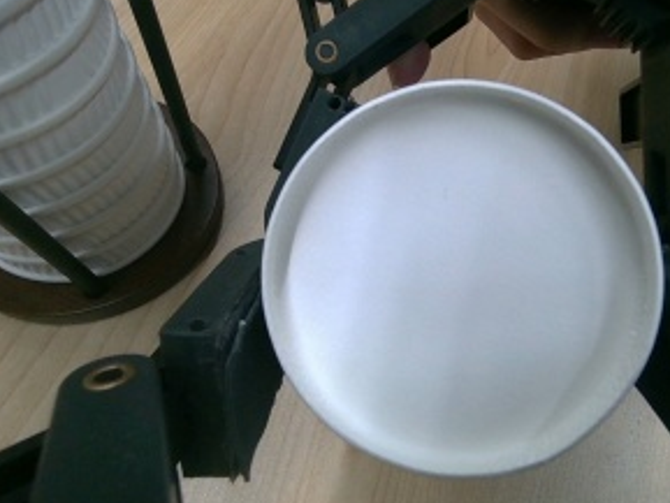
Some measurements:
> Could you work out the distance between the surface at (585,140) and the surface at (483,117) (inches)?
0.6 inches
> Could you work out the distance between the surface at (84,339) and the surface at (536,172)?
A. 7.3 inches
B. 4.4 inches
A
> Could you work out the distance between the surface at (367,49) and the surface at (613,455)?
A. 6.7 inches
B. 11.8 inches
A
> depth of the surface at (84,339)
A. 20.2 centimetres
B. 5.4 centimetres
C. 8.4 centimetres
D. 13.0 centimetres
A
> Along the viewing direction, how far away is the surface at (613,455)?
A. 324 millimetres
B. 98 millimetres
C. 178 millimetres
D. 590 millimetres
C
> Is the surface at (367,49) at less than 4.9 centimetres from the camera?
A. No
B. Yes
A
